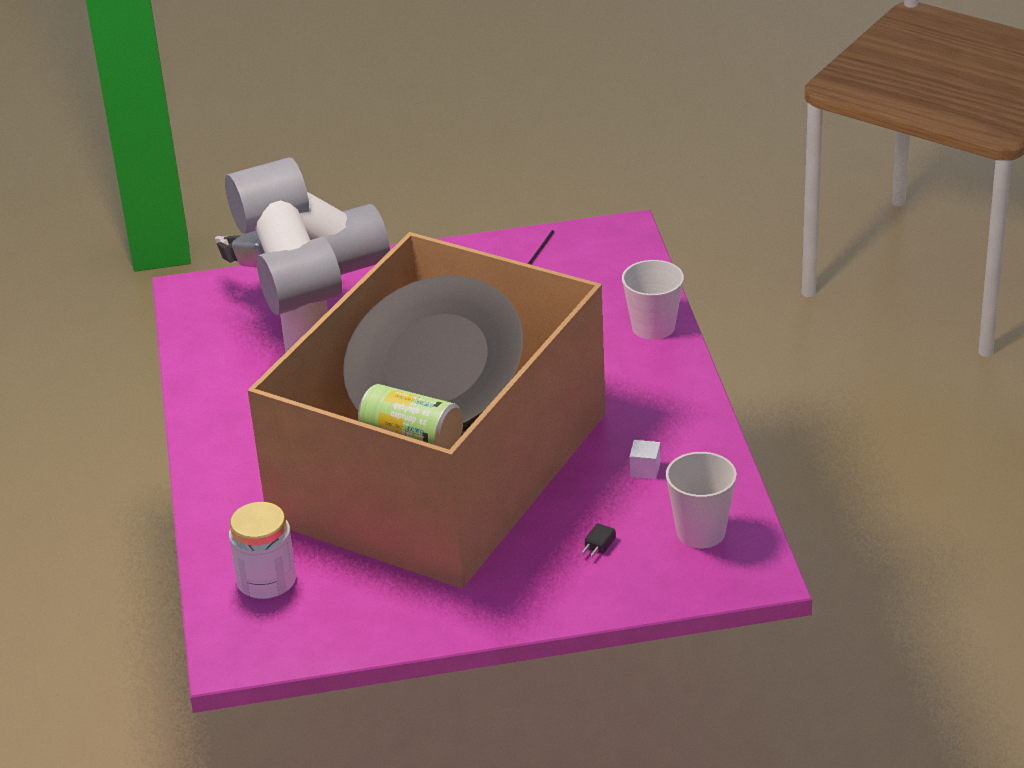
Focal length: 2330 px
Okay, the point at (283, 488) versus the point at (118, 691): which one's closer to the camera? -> The point at (283, 488).
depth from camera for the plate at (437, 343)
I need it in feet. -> ~10.1 feet.
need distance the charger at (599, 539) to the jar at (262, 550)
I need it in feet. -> ~1.4 feet.
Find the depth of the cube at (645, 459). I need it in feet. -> ~10.2 feet.
